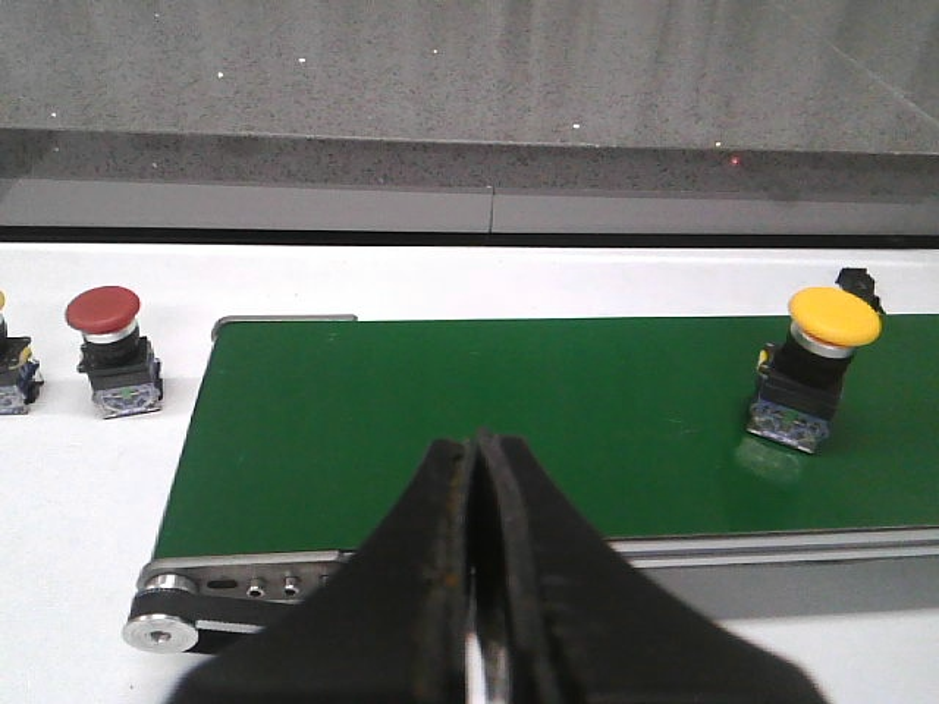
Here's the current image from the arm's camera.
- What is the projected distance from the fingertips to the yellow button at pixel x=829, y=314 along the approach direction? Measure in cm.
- roughly 22.1 cm
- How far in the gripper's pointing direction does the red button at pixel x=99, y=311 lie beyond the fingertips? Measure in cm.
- roughly 28.4 cm
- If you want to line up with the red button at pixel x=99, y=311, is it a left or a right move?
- left
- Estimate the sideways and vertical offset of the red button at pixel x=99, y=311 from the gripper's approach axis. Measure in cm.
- 20.1 cm to the left, 6.4 cm down
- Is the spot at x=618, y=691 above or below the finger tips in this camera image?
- below
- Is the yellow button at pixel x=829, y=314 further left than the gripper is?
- no
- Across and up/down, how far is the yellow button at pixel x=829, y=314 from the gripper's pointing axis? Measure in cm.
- 17.1 cm to the right, 4.4 cm down
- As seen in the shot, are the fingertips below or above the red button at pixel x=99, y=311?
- below
